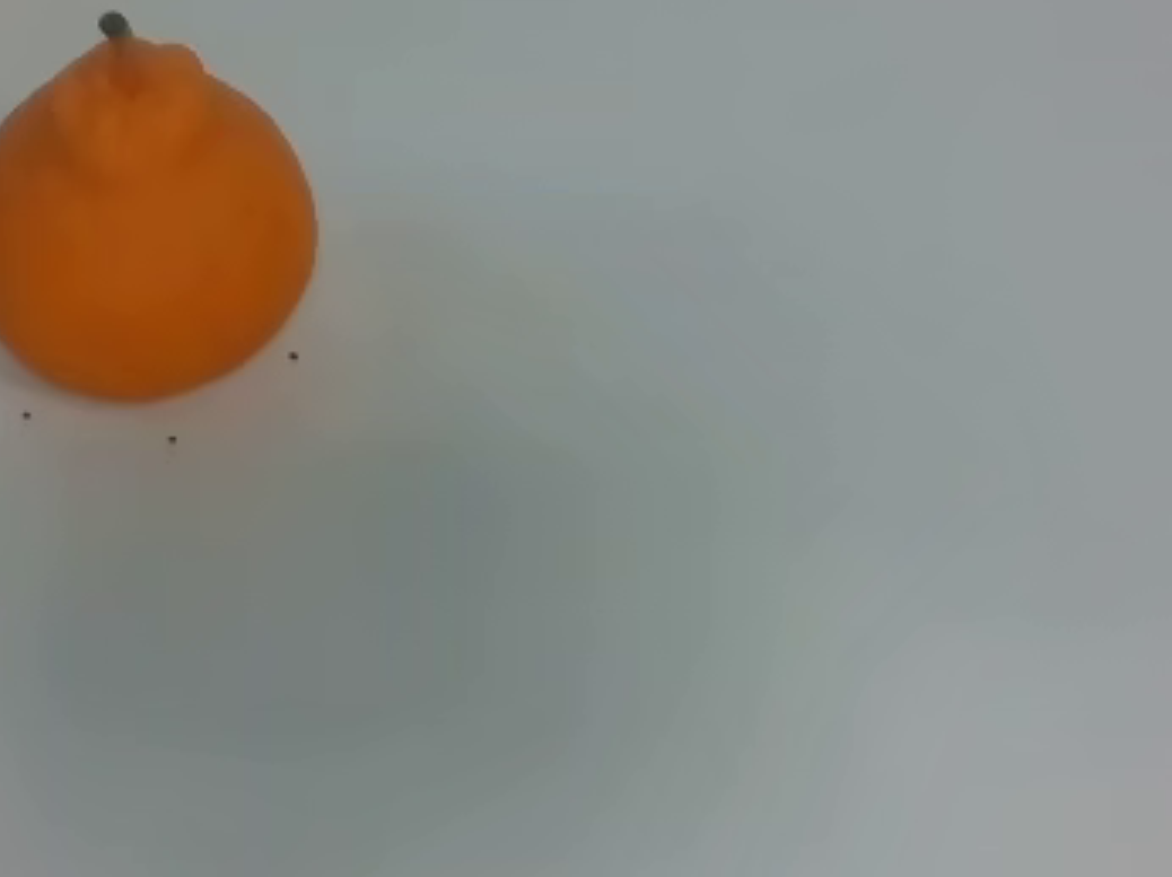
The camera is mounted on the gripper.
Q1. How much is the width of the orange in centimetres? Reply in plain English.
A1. roughly 7.7 centimetres

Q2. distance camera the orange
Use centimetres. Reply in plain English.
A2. It's about 44.5 centimetres away.

